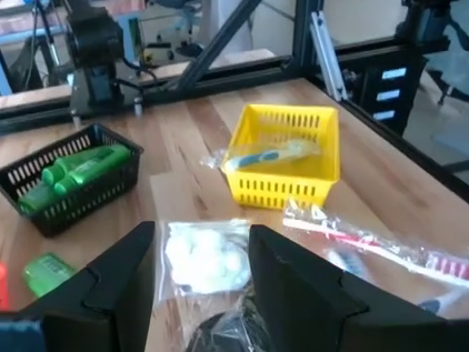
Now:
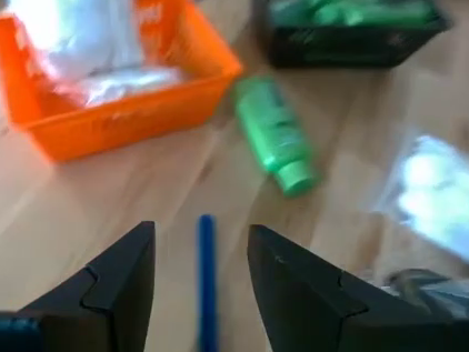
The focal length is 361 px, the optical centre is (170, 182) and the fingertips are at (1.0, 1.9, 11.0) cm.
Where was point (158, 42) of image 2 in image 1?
out of view
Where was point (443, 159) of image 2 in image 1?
[186, 230]
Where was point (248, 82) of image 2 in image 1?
[30, 265]
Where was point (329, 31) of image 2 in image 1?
[74, 193]
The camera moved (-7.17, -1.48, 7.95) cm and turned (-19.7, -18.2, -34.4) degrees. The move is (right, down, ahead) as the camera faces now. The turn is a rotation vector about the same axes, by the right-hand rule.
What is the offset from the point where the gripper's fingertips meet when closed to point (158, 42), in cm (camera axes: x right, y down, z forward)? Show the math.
Match in image 1: out of view, so can't triangulate
Depth ≈ 31.1 cm
Right of the camera = (x - centre x) · depth / focal length = (158 - 170) · 31.1 / 361 = -1.0 cm
Down from the camera = (y - centre y) · depth / focal length = (42 - 182) · 31.1 / 361 = -12.1 cm
From the fingertips = (right, down, depth) - fingertips = (-1.0, -12.1, 31.1) - (1.0, 1.9, 11.0) = (-2.0, -14.0, 20.1) cm
Between the fingers? no
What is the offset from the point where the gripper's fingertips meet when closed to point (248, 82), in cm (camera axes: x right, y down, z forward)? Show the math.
Match in image 1: (30, 265)
Lens distortion: small
Corrected for the turn = (30, 265) rotated by (19.7, 18.2, 34.4) degrees = (160, 89)
Parallax in x = 160 - 248 = -88 px
Pixels from centre = 160 - 170 = -10 px
Depth = (focal length · move right - pixels from centre · move ahead) / parallax = (361 · (-7.17) - (-10) · 7.95) / (-88) = (-2588.37 - (-79.5)) / (-88) = -2508.87 / (-88) = 28.5 cm
Right of the camera = (x - centre x) · depth / focal length = (248 - 170) · 28.5 / 361 = 6.2 cm
Down from the camera = (y - centre y) · depth / focal length = (82 - 182) · 28.5 / 361 = -7.9 cm
From the fingertips = (right, down, depth) - fingertips = (6.2, -7.9, 28.5) - (1.0, 1.9, 11.0) = (5.2, -9.8, 17.5) cm
Between the fingers? no
